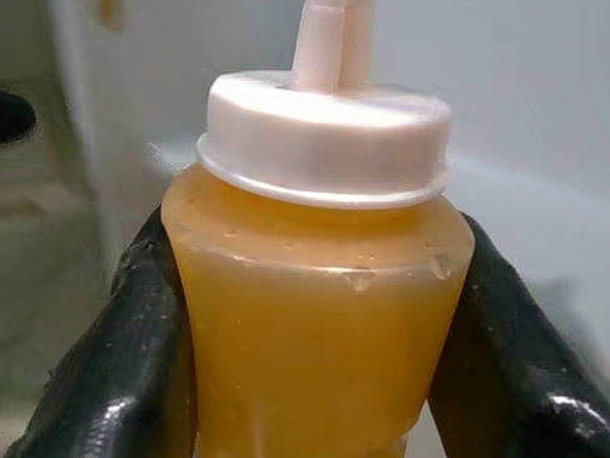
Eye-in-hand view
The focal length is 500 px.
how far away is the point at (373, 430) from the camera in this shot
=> 72 mm
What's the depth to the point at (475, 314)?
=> 67 mm
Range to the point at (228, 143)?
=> 63 mm
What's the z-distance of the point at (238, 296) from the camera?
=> 60 mm
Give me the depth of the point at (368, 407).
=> 69 mm
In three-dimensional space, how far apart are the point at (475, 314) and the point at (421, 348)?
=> 8 mm
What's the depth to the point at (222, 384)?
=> 68 mm
